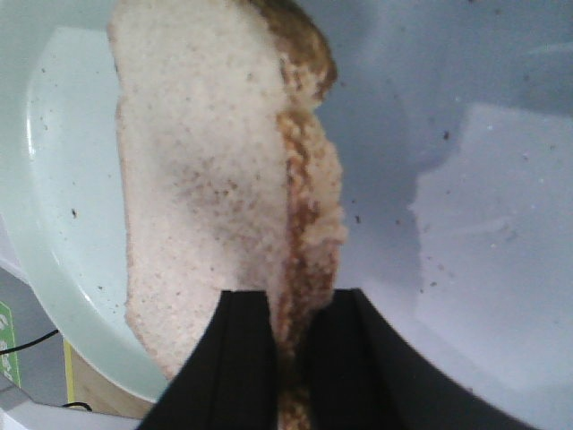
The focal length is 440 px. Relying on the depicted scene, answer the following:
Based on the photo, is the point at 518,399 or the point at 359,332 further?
the point at 518,399

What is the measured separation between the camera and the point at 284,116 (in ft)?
0.323

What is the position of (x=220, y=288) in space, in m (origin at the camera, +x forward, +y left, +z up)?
(0.139, 0.020, -0.026)

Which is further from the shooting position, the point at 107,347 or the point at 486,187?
the point at 107,347

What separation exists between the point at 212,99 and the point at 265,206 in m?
0.032

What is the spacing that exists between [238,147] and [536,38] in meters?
0.076

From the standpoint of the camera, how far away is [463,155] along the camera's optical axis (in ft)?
0.392

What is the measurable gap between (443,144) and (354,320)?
55mm

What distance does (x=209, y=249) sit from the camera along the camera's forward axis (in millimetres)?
139

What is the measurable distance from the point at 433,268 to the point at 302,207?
0.185 feet

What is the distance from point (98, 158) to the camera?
0.666ft

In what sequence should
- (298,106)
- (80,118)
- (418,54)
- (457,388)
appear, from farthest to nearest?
(80,118) > (418,54) > (298,106) > (457,388)

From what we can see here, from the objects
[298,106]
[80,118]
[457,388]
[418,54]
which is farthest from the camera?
[80,118]

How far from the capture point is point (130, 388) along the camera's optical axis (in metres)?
0.204

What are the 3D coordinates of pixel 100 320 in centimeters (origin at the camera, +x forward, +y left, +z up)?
(23.0, 9.5, -6.0)

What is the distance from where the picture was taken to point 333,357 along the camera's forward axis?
0.092m

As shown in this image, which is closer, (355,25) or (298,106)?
(298,106)

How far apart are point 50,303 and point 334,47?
0.196 meters

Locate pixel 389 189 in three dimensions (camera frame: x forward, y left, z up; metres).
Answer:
(0.133, -0.032, 0.005)

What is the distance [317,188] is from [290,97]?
0.022 metres

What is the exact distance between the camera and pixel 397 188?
13.1cm

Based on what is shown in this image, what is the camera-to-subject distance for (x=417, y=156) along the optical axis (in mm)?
126

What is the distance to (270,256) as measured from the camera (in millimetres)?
115
